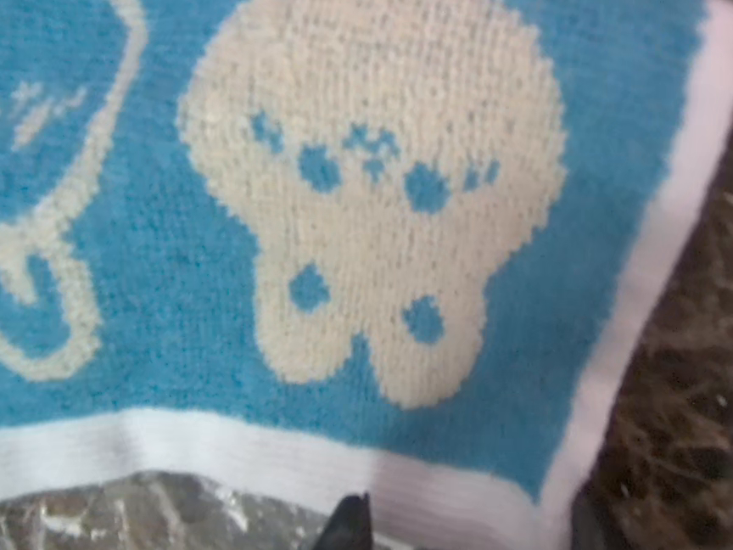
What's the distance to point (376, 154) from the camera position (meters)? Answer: around 0.081 m
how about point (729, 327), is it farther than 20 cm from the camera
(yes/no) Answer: no
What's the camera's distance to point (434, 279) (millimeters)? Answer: around 87 mm
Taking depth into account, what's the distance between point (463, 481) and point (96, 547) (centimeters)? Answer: around 8.0 cm
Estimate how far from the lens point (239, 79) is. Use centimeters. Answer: around 8.4 cm
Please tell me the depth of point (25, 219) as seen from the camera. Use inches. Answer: around 4.1 in
